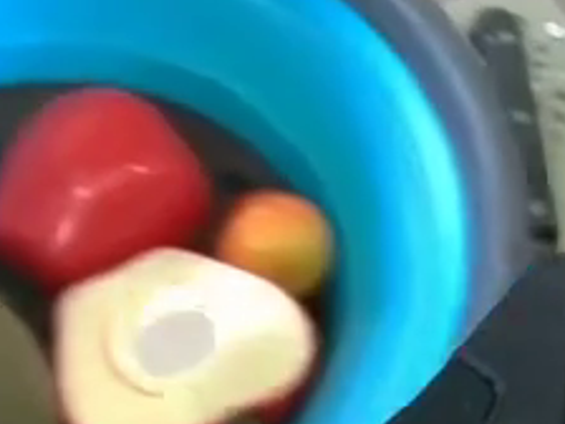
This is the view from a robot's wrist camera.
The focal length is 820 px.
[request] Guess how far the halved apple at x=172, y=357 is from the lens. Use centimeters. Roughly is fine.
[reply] 20
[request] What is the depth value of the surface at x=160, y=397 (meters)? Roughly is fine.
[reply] 0.19
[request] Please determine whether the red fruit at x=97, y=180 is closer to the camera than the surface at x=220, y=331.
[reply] no
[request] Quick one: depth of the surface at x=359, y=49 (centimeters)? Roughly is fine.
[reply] 23
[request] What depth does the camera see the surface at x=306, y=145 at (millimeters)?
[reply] 245
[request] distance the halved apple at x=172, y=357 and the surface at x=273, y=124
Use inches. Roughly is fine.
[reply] 3
